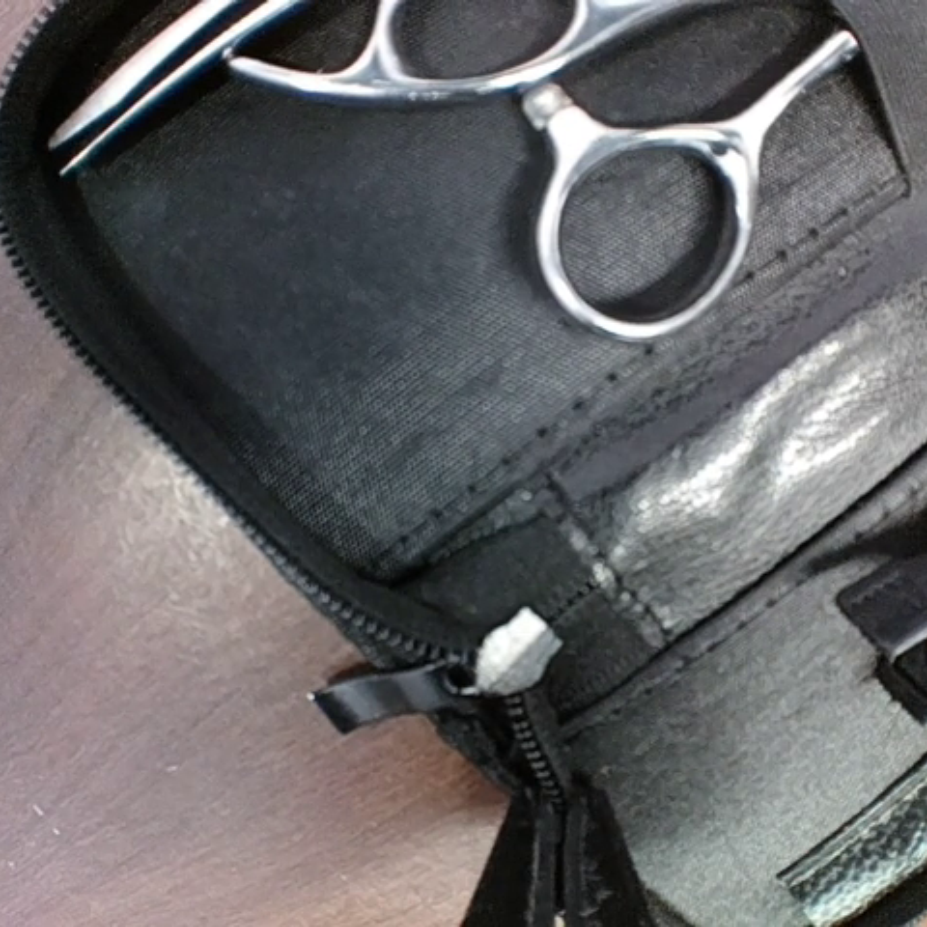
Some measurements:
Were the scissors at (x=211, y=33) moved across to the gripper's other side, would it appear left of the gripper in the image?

No

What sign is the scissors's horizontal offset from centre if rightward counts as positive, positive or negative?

Negative

